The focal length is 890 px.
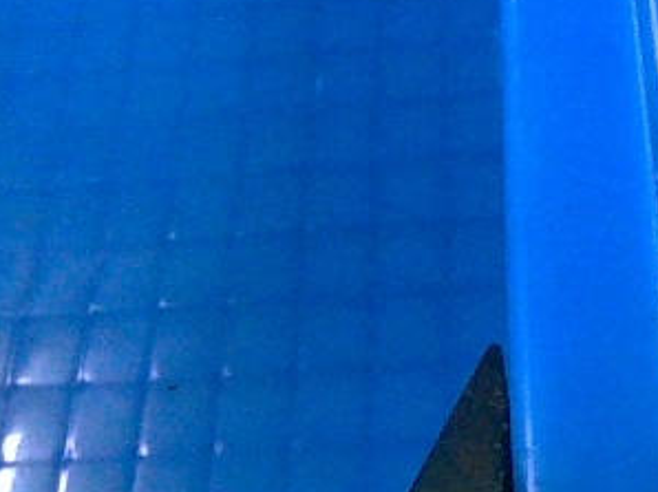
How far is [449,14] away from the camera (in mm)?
287

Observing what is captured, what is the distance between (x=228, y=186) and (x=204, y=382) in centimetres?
6.0

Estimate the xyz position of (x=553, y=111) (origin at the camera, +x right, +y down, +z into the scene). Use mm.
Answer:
(23, -14, 90)

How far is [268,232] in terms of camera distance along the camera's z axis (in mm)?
276

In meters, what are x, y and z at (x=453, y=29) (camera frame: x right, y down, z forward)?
(0.040, -0.071, 0.285)

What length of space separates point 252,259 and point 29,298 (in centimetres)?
6.9

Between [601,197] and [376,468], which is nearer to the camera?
[601,197]

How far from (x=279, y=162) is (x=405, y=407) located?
0.09 m

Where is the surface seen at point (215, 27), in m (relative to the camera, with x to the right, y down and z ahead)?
(-0.038, -0.074, 0.305)

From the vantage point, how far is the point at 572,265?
0.08 metres

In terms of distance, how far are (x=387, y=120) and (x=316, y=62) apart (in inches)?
1.28

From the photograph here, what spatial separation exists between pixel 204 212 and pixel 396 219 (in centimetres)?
6.0

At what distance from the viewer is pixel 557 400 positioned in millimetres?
76

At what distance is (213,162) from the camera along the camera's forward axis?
288 mm

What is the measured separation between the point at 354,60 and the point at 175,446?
0.419 feet

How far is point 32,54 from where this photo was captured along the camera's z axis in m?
0.32

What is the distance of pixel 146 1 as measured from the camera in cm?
31.5

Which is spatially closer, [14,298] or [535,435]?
[535,435]

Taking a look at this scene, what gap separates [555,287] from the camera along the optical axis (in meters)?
0.08

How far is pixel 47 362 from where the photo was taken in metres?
0.28

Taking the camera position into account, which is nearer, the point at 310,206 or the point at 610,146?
the point at 610,146
